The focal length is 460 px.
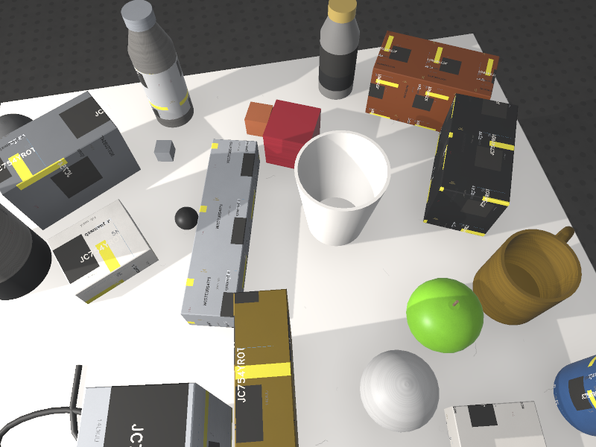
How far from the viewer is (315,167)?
0.47 metres

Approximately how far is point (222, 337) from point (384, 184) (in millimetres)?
215

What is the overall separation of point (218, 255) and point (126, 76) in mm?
1348

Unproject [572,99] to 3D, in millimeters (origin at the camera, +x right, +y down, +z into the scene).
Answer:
(897, -405, 1509)

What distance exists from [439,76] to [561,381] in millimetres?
326

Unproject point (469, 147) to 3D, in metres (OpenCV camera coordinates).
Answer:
(0.173, -0.077, 0.464)

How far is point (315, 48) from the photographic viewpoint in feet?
5.33

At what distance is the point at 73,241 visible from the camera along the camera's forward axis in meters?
0.47

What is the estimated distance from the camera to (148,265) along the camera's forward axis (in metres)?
0.49

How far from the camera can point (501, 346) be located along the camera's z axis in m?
0.45

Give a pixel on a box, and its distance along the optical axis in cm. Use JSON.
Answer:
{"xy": [222, 234], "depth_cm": 45.9}

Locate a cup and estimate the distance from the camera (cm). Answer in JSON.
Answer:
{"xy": [340, 183], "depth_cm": 49.8}

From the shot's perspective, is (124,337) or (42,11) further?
(42,11)

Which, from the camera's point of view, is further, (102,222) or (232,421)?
(102,222)

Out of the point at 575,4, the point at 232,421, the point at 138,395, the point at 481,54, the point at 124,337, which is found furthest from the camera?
the point at 575,4

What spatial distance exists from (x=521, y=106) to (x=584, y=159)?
25.5 centimetres

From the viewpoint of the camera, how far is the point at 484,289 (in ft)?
1.45

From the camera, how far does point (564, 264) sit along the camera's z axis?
1.381ft

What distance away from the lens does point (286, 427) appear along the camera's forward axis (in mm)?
275
